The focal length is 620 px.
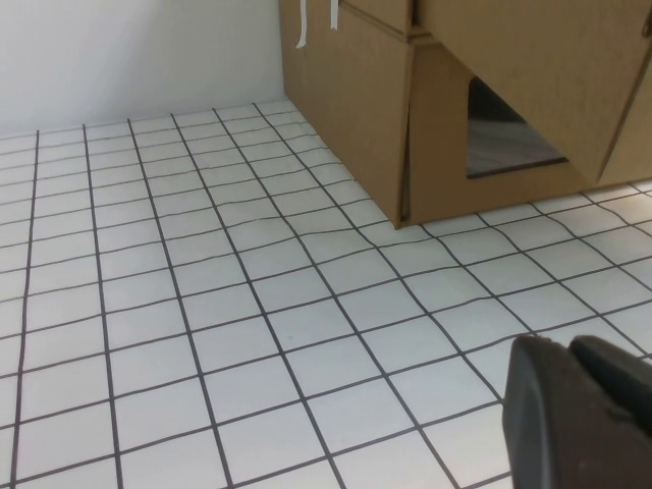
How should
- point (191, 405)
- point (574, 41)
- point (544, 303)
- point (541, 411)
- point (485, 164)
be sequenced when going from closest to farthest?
point (541, 411) < point (574, 41) < point (191, 405) < point (544, 303) < point (485, 164)

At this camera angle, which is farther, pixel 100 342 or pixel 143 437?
pixel 100 342

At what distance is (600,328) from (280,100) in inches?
19.34

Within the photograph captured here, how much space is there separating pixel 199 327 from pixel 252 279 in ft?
0.195

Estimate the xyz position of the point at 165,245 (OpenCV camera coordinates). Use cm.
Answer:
(-11.9, -0.6, 47.9)

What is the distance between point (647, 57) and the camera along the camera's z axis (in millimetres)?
246

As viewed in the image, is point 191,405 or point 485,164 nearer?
point 191,405

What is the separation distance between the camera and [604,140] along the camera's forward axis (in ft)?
0.908

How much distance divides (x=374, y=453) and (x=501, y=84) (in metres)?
0.208

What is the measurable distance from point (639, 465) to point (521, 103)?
11.14 inches

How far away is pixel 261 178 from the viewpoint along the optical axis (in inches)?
22.63

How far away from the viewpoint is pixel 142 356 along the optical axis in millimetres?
372

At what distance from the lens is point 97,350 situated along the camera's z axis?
0.377m

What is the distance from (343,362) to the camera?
0.365 meters

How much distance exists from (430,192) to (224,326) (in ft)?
0.641

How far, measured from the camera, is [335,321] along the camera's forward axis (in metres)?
0.396

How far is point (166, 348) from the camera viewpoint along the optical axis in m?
0.377

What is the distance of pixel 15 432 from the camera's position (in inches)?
12.80

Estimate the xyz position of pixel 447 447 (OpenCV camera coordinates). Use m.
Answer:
(0.064, 0.098, 0.312)

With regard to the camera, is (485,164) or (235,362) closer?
(235,362)

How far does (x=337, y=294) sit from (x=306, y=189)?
0.161m

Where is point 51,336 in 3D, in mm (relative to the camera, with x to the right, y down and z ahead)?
(-168, 53, 389)

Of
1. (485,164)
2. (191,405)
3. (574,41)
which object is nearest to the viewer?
(574,41)
